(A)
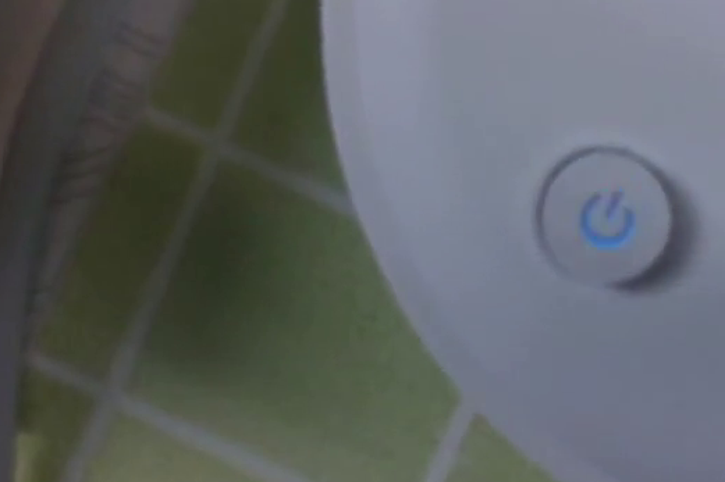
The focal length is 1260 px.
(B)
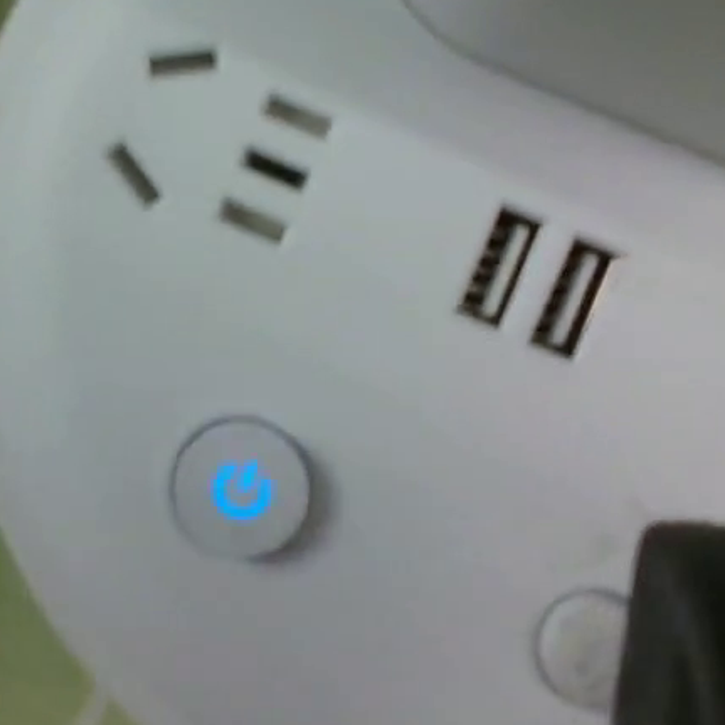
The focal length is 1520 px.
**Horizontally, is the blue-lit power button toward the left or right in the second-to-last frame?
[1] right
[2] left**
[1]

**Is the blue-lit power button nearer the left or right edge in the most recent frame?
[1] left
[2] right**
[1]

